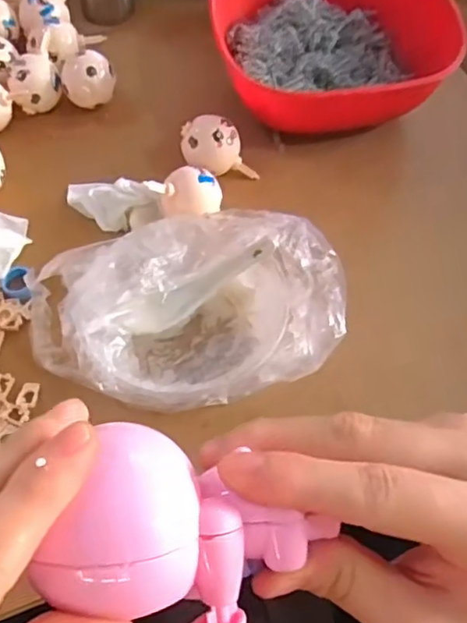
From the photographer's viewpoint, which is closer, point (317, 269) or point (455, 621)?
point (455, 621)

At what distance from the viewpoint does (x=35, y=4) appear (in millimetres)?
593

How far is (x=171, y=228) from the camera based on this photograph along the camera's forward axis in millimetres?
455

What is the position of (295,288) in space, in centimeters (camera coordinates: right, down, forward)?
(4.3, -1.6, 41.6)

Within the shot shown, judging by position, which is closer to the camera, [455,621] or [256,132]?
[455,621]

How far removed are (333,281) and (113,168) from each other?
0.813ft

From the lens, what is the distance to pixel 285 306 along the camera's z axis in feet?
1.378

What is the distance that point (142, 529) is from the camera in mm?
150

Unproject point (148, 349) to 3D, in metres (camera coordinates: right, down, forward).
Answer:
(-0.064, 0.029, 0.440)

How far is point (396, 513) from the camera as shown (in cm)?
15.9

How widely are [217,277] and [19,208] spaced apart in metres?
0.202

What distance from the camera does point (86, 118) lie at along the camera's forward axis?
0.568 m

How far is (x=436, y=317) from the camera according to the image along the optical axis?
0.510 metres

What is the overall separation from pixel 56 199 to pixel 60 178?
25 millimetres

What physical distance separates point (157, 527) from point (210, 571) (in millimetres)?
23

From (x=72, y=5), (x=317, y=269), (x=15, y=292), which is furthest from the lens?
(x=72, y=5)

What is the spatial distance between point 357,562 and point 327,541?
0.012m

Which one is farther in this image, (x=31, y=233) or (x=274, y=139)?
(x=274, y=139)

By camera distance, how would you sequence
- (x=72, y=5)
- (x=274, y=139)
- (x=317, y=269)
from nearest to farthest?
(x=317, y=269)
(x=274, y=139)
(x=72, y=5)

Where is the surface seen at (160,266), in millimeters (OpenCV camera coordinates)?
(-51, -31, 417)

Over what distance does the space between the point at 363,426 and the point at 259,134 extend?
43.6 centimetres

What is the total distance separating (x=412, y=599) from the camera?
7.00 inches

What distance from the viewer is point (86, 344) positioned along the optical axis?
15.95 inches
